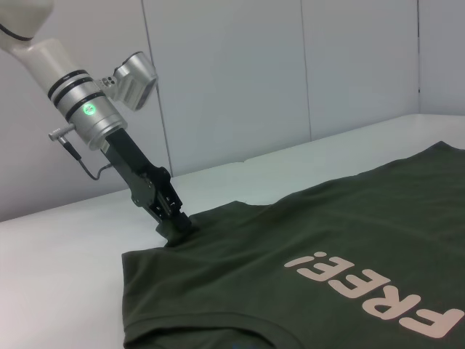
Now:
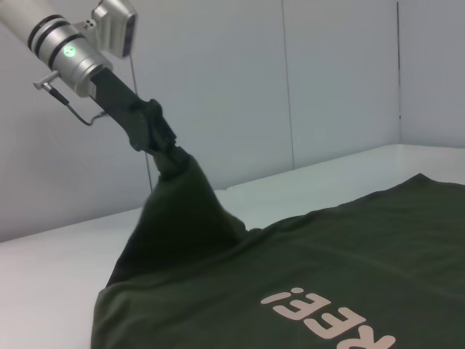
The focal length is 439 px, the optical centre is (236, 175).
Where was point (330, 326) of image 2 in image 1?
[355, 286]
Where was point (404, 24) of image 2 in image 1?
out of view
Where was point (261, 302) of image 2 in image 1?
[285, 265]
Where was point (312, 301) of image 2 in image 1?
[336, 264]
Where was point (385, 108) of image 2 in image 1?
[404, 77]
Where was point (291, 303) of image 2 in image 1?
[315, 266]
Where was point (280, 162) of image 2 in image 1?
[297, 134]
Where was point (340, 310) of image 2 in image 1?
[364, 271]
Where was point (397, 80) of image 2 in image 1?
[416, 47]
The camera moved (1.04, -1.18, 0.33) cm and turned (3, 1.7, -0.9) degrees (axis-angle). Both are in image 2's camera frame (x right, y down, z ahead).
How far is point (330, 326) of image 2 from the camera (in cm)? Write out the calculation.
Match in image 1: (355, 286)
Lens distortion: small
Corrected for the turn = (355, 286) rotated by (-3, -1.7, 0.9) degrees = (341, 312)
Disparity in y = 312 − 326 = -14 px
Pixels from centre = 312 − 175 = 137 px
Depth = (focal length × move down − pixels from centre × move ahead) ÷ disparity = (439 × (-1.18) − 137 × 0.33) ÷ (-14) = (-518.02 − 45.21) ÷ (-14) = -563.23 ÷ (-14) = 40.2 cm
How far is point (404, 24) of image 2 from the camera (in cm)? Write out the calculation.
Match in image 1: out of view, so can't triangulate
Depth by eye ≈ 122.1 cm
